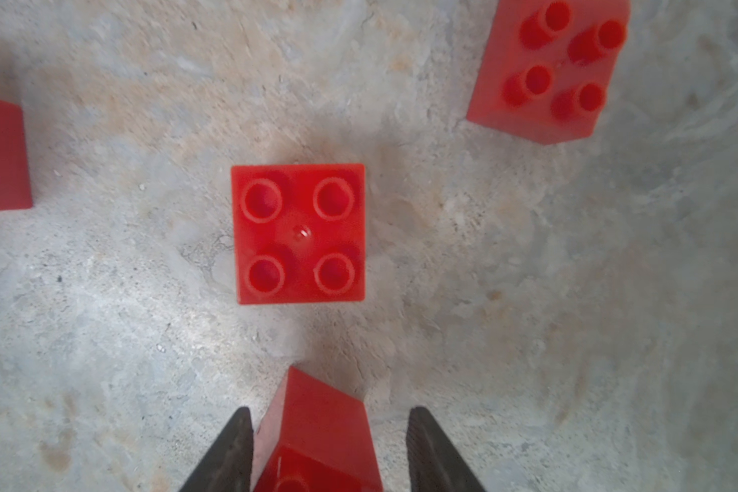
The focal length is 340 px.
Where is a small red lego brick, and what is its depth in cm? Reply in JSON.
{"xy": [297, 204], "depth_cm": 7.9}
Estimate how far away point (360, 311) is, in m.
0.124
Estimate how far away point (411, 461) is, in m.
0.094
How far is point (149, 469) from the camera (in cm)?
12.7
